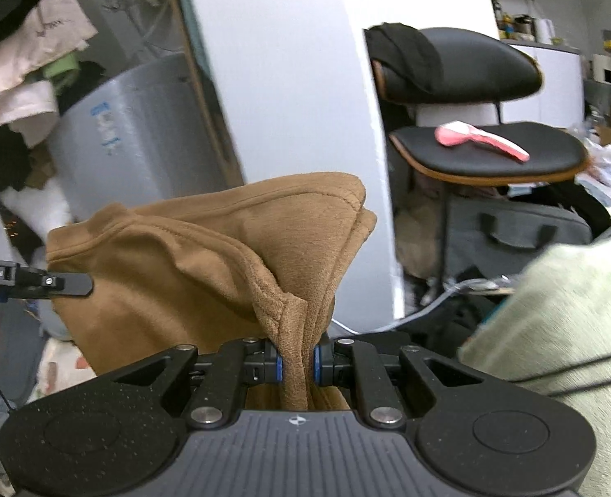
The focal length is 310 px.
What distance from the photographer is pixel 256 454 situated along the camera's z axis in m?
0.044

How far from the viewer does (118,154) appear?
24.96 inches

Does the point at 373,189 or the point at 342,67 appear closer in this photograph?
the point at 342,67

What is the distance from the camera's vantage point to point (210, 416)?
5.3 cm

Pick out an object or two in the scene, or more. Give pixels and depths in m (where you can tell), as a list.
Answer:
- grey cylindrical bin [138,131]: 0.642 m
- black chair [487,156]: 0.534 m
- brown garment [204,255]
- pale green cloth [557,312]: 0.165 m
- dark bag [516,238]: 0.585 m
- white pillar [294,78]: 0.396 m

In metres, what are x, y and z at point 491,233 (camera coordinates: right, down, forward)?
(0.431, -0.036, 0.617)

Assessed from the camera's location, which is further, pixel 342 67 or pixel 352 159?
pixel 352 159

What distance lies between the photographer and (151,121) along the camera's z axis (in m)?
0.682

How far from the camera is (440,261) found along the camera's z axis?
65.7cm

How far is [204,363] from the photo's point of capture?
78 mm

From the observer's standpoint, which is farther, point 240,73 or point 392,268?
point 392,268

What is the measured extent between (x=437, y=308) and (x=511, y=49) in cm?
83.4

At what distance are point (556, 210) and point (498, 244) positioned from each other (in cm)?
17.7

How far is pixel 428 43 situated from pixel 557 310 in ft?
2.785

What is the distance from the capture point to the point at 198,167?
851mm

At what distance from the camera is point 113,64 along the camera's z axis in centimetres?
93.8

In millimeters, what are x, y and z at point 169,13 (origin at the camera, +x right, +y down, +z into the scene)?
(-518, -904, 828)

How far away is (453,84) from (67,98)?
1120 mm
